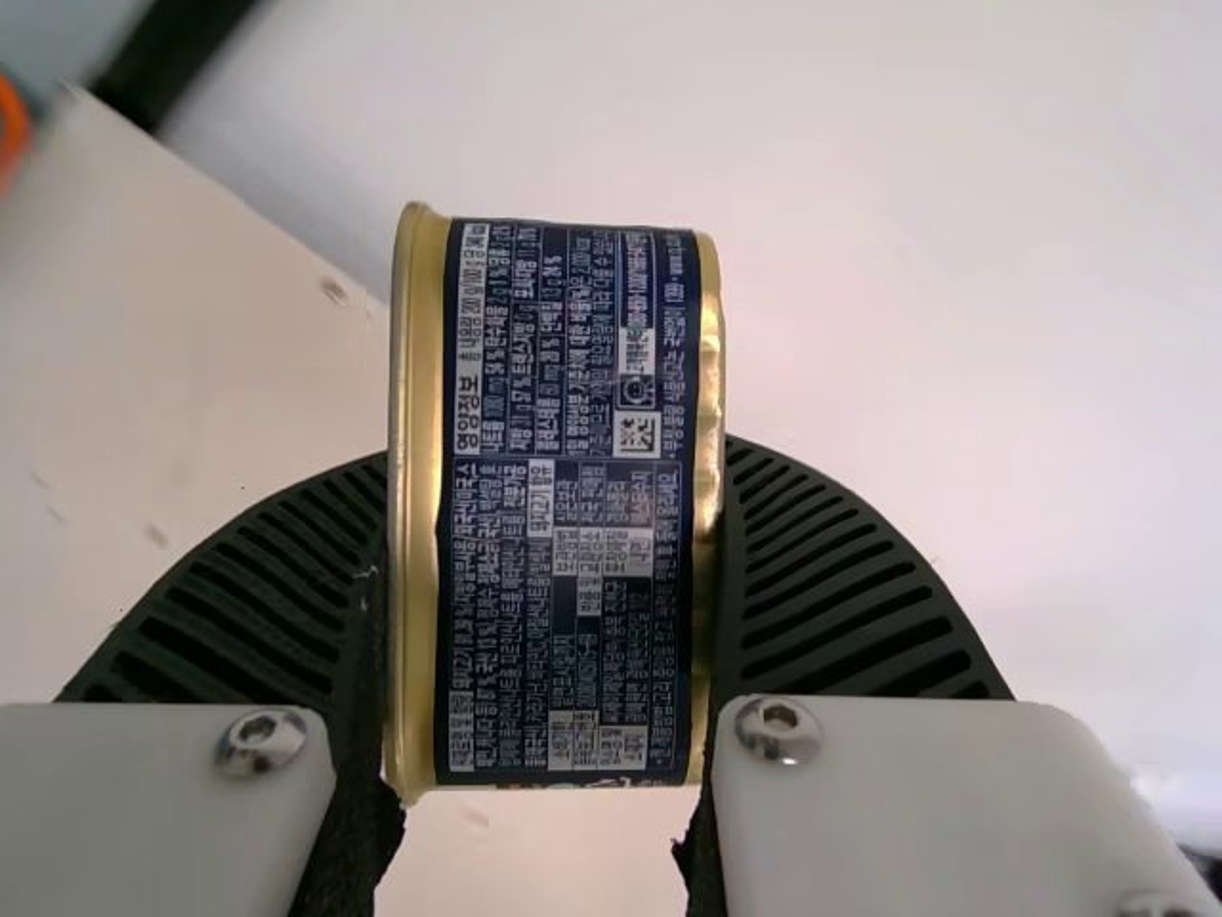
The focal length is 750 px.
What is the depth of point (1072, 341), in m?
0.62
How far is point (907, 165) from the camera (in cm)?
50.9
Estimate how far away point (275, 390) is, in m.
0.48
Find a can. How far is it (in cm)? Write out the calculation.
Pixel: (558, 354)
Endpoints: (552, 785), (559, 224)
Size in the image = sqrt((559 - 552)^2 + (785 - 224)^2) = 561 px
Actual size: about 8.0 cm
Depth = focal length * actual size / size in the image = 750 * 8.0 / 561 = 10.7 cm
